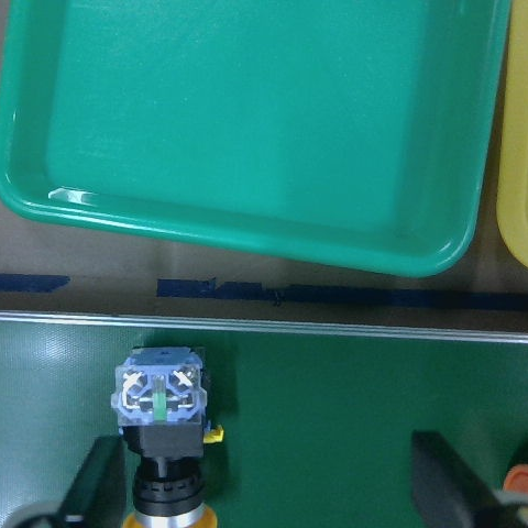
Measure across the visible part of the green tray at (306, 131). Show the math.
Physical span ≈ 24.6 cm
Opposite edges: (2, 76), (487, 142)
Span in pixels = √((487 - 2)² + (142 - 76)²) = 489 px
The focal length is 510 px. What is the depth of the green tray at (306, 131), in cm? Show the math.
Distance = focal length × physical span / span in pixels = 510 × 24.6 / 489 = 25.7 cm
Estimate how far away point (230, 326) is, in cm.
22.3
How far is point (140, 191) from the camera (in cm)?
28.4
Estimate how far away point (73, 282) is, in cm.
29.0
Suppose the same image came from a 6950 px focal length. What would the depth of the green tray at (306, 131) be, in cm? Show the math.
Distance = focal length × physical span / span in pixels = 6950 × 24.6 / 489 = 349.6 cm
